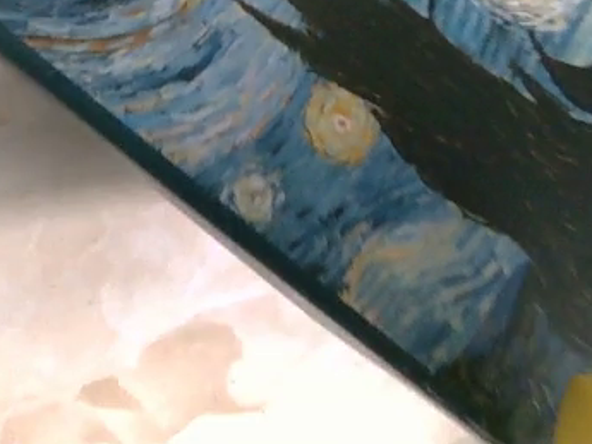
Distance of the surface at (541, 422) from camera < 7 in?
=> Yes.
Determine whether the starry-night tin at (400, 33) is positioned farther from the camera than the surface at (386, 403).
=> No.
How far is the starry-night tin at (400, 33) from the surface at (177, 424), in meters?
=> 0.114 m.
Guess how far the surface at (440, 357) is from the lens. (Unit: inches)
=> 4.0 in.
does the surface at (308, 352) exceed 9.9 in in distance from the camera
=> No.
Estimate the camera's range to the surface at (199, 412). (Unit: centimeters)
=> 16.9 cm.
